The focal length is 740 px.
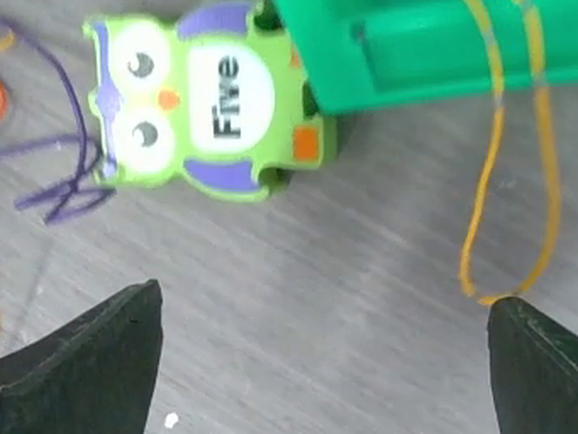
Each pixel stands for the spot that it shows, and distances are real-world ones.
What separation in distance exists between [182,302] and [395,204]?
76 millimetres

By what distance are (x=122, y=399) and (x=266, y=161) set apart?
0.092m

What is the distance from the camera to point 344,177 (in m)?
0.215

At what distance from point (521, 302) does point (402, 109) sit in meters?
0.088

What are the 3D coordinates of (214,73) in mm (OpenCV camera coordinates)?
(-20, -39, 201)

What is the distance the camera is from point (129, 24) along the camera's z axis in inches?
8.10

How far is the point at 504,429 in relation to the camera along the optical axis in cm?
13.3

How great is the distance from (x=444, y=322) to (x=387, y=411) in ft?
0.111

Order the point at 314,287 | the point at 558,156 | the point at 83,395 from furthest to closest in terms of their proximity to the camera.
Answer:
1. the point at 314,287
2. the point at 558,156
3. the point at 83,395

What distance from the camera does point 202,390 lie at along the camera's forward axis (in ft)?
0.786

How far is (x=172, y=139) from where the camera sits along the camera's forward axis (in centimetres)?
20.8

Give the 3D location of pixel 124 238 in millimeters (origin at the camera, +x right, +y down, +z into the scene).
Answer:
(-52, 7, 238)

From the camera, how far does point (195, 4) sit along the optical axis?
219mm

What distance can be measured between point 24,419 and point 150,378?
5.9 cm

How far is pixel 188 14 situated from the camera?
0.658ft

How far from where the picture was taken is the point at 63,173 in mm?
240

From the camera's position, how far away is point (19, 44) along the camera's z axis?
23.7 centimetres

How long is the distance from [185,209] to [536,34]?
0.392 ft

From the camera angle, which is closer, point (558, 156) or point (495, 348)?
point (495, 348)

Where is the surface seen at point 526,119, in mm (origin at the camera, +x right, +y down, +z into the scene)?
(66, -27, 198)

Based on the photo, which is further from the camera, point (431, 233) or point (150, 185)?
point (150, 185)

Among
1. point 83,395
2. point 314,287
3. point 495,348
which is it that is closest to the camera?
point 83,395

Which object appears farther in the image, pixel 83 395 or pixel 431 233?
pixel 431 233
